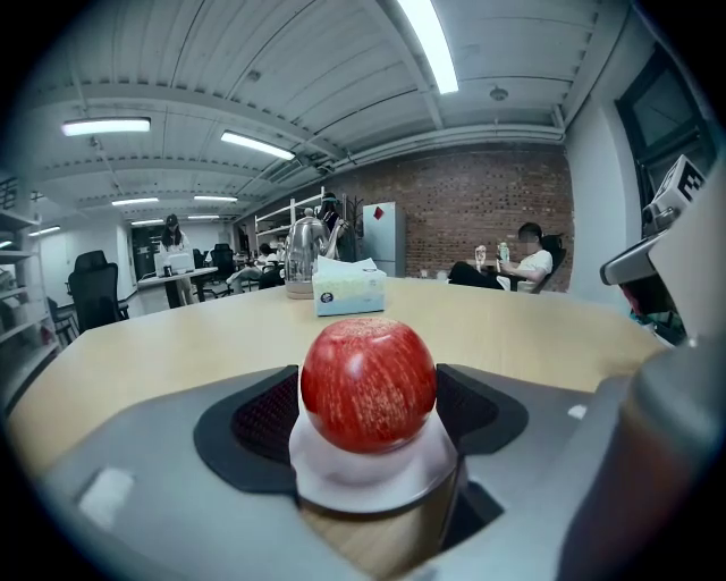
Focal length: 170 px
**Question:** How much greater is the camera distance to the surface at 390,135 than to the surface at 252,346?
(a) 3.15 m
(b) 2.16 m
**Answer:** (b)

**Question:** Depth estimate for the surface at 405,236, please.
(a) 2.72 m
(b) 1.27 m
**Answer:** (a)

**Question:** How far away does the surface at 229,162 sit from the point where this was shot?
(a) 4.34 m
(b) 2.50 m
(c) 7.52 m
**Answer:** (b)

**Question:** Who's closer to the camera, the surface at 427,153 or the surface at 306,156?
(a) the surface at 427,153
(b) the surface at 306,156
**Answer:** (a)

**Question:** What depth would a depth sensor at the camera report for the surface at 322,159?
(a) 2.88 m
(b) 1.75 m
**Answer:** (a)

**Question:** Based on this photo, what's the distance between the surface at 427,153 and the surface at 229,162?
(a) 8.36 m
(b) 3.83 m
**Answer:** (b)

